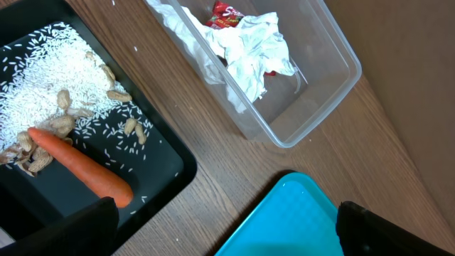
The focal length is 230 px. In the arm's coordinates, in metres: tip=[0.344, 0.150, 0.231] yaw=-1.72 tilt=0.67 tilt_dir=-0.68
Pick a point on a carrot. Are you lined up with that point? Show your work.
Carrot: at (104, 183)
Spot straight below the gripper: (162, 171)
Offset right in the picture ~ -0.067 m
Offset up in the picture ~ -0.011 m
Picture right, in the arm's axes = (cos(yaw), sin(yaw)) = (cos(-1.72), sin(-1.72)) = (-0.149, -0.989)
Picture up, in the arm's axes = (-sin(yaw), cos(yaw)) = (0.989, -0.149)
Move = offset right * picture right + offset up * picture up = -0.067 * (-0.149, -0.989) + (-0.011) * (0.989, -0.149) = (-0.001, 0.068) m
Goal = tip + move = (0.344, 0.150) + (-0.001, 0.068) = (0.343, 0.218) m
Distance to move = sqrt((-0.001)**2 + 0.068**2) = 0.068 m
Lined up (within 0.02 m)? 0.068 >= 0.02, so no
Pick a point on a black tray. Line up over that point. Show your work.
Black tray: at (40, 199)
Spot straight below the gripper: (162, 171)
Offset right in the picture ~ -0.136 m
Offset up in the picture ~ -0.031 m
Picture right, in the arm's axes = (cos(yaw), sin(yaw)) = (cos(-1.72), sin(-1.72)) = (-0.149, -0.989)
Picture up, in the arm's axes = (-sin(yaw), cos(yaw)) = (0.989, -0.149)
Move = offset right * picture right + offset up * picture up = -0.136 * (-0.149, -0.989) + (-0.031) * (0.989, -0.149) = (-0.010, 0.139) m
Goal = tip + move = (0.344, 0.150) + (-0.010, 0.139) = (0.334, 0.289) m
Distance to move = sqrt((-0.010)**2 + 0.139**2) = 0.139 m
Lined up before moving (within 0.02 m)? 0.139 >= 0.02, so no
